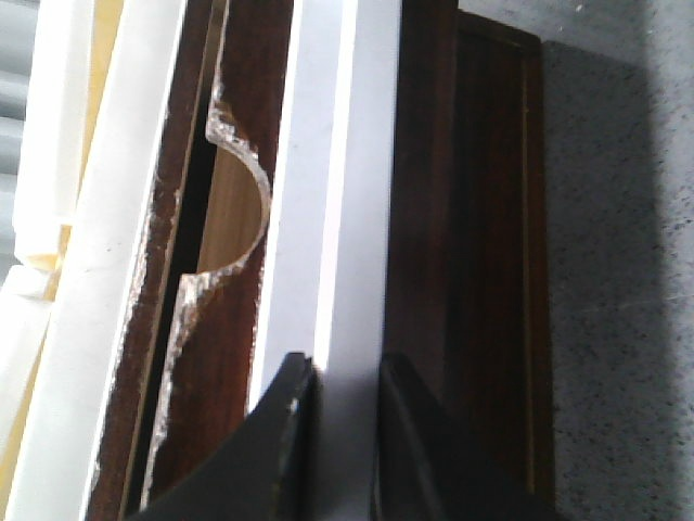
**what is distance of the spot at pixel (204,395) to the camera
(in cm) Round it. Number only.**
12

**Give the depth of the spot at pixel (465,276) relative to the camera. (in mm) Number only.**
272

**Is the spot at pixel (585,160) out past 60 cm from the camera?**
No

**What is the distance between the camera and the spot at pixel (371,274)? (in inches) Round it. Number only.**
4

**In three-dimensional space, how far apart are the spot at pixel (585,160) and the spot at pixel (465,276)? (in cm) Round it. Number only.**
9

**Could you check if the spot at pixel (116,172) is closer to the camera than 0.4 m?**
Yes

